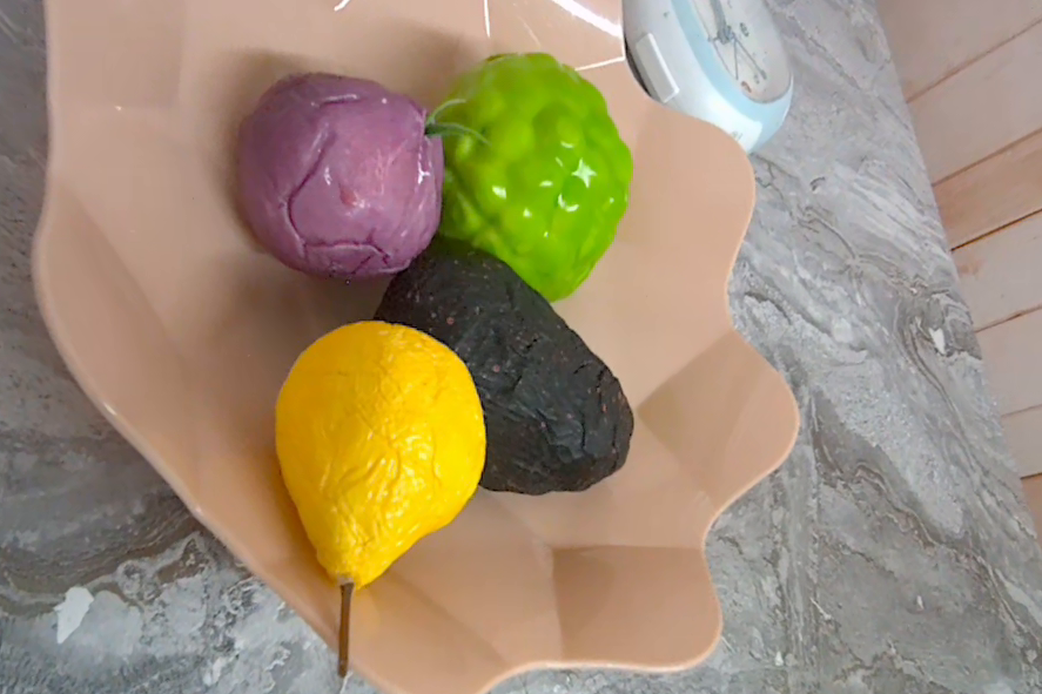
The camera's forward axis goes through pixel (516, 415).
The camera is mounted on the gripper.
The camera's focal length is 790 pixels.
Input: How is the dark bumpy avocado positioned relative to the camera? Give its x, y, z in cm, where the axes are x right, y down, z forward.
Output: [1.7, -0.9, 23.2]
